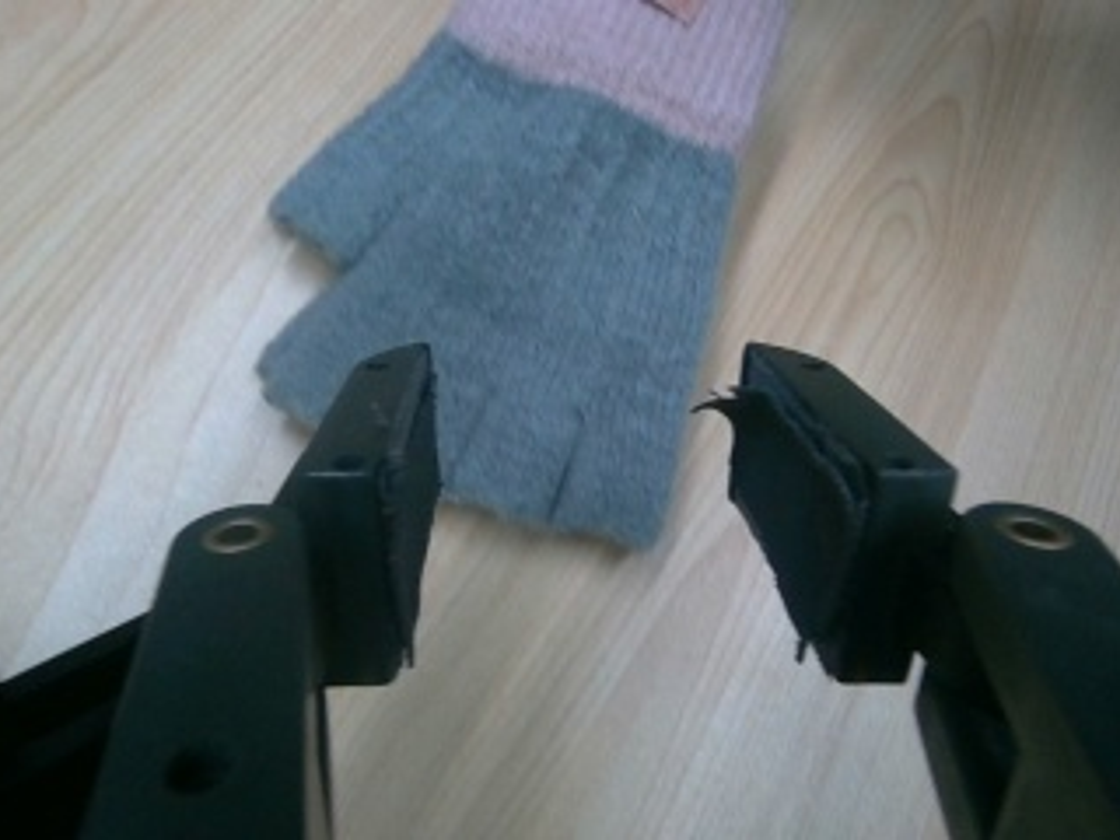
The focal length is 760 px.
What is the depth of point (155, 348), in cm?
18.2
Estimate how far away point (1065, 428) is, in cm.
19.3
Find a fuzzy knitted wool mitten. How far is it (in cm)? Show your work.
Location: (512, 204)
Edge pixels: (297, 175), (712, 275)
Span in the image = sqrt((712 - 297)^2 + (275 - 175)^2) = 427 px
Actual span ≈ 10.5 cm
Depth = focal length * actual span / span in the image = 760 * 10.5 / 427 = 18.7 cm
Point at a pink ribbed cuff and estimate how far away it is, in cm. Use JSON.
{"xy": [677, 71], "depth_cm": 18.2}
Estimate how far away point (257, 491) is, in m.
0.171
